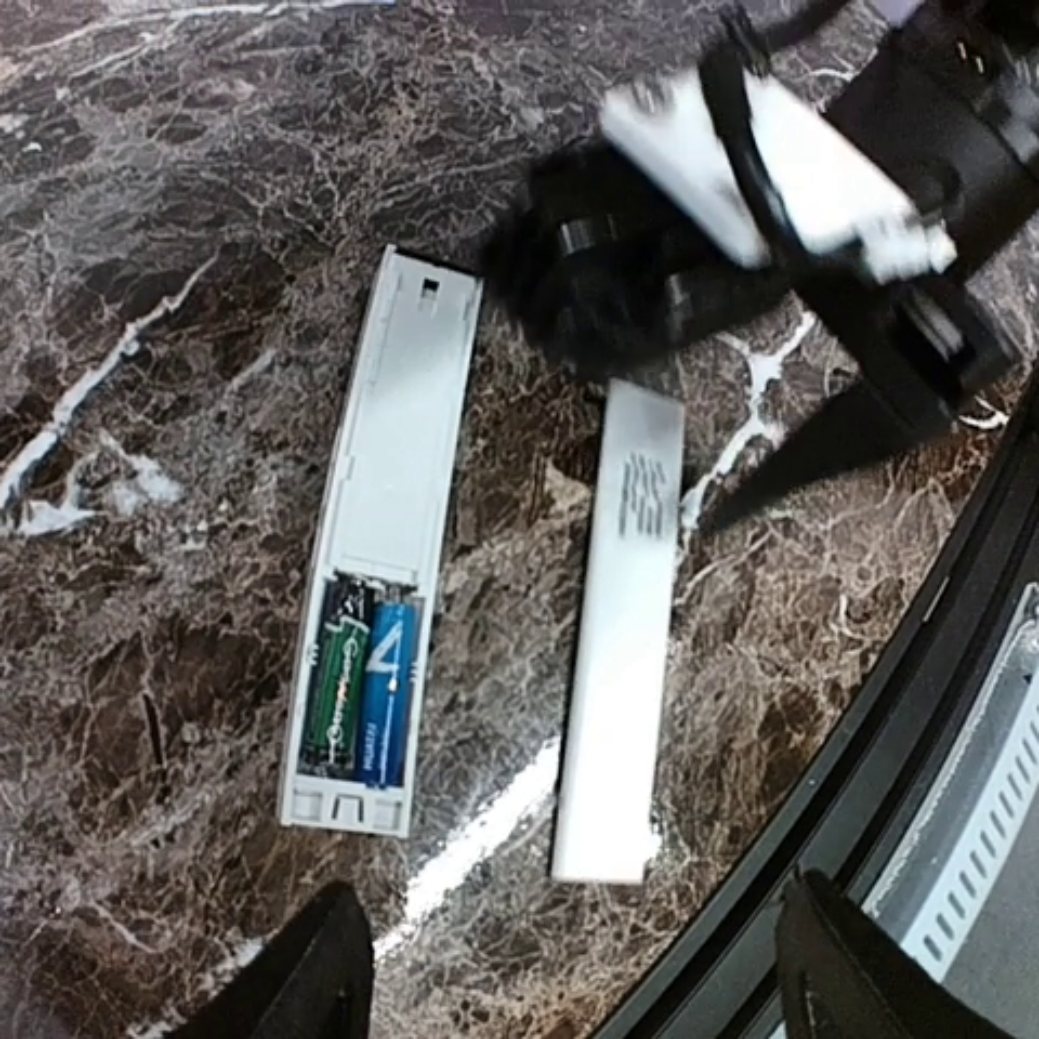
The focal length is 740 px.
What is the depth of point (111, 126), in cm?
18.4
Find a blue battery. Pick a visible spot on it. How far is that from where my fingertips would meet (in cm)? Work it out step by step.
Where the fingertips would meet: pixel (577, 916), depth ≈ 9.2 cm
Blue battery: pixel (388, 691), depth ≈ 16.2 cm
Ahead = object depth − fingertip depth = 16.2 − 9.2 = 7.0 cm
Right of the fingertips ≈ -4.1 cm
Down from the fingertips ≈ -1.6 cm
Distance = √(ahead² + right² + down²) = √(7.0² + (-4.1)² + (-1.6)²) = 8.3 cm
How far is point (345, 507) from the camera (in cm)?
16.9
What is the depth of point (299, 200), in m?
0.21
